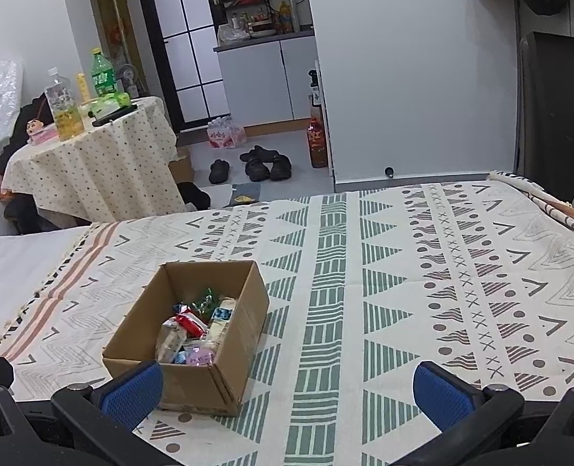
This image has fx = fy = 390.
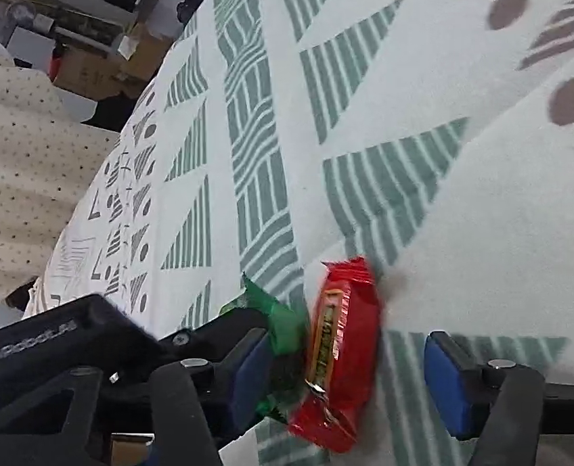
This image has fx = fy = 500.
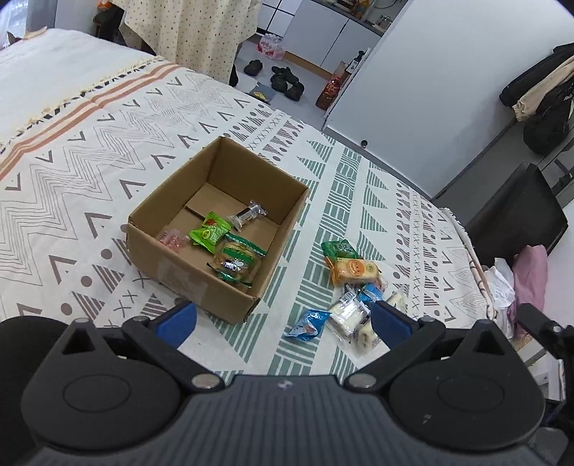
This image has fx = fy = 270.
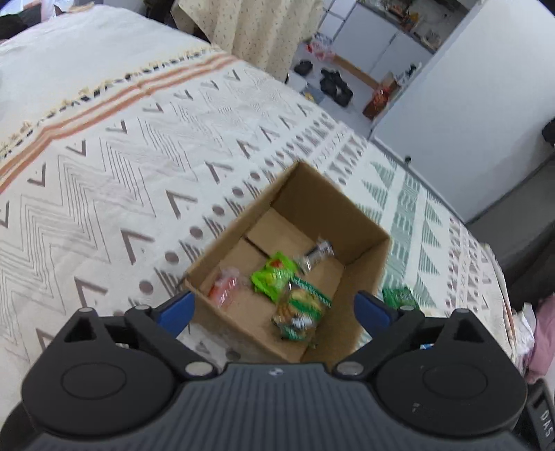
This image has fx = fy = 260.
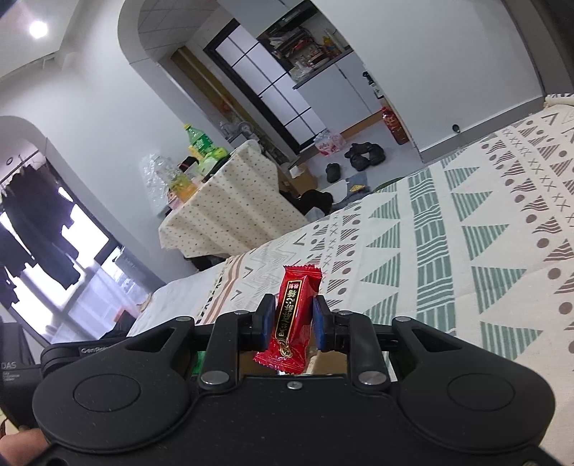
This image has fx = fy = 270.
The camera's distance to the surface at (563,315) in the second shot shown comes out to 0.1 m.
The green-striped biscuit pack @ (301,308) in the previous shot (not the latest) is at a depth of 0.3 m.
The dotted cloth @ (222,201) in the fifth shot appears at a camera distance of 0.9 m.
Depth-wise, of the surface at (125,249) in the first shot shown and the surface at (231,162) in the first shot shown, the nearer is the surface at (125,249) in the first shot shown.
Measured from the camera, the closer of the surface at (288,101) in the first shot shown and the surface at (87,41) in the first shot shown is the surface at (87,41) in the first shot shown.
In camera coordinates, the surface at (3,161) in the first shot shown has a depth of 1.4 m.
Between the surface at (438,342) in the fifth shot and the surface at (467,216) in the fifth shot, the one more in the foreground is the surface at (438,342) in the fifth shot.
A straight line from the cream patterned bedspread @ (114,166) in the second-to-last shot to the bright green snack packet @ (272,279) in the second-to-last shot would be 0.3 m long.
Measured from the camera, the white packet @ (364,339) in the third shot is 0.3 m away.
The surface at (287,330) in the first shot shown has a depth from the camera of 0.5 m.
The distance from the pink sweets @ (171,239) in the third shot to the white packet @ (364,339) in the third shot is 0.3 m.
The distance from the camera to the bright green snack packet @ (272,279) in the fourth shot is 0.3 m.
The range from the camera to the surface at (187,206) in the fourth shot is 0.3 m.
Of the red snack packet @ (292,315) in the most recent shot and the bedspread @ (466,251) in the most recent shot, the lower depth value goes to the red snack packet.
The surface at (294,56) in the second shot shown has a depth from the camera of 0.3 m.
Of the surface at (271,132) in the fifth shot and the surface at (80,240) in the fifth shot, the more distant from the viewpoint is the surface at (271,132) in the fifth shot.
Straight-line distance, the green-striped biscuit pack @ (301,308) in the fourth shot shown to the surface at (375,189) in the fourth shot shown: 0.3 m.
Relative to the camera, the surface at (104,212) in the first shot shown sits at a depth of 1.1 m.
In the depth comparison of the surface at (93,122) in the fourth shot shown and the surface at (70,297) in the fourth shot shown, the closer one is the surface at (70,297) in the fourth shot shown.
